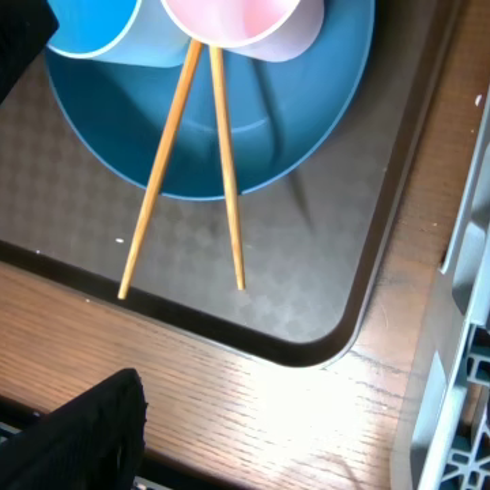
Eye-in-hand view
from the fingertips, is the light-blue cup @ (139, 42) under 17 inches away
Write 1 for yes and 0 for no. 1
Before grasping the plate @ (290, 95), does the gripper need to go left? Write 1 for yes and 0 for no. 1
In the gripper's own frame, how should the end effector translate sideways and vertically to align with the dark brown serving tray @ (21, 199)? Left 9.0 inches, then down 1.6 inches
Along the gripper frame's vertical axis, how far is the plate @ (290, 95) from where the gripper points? Up 1.6 inches
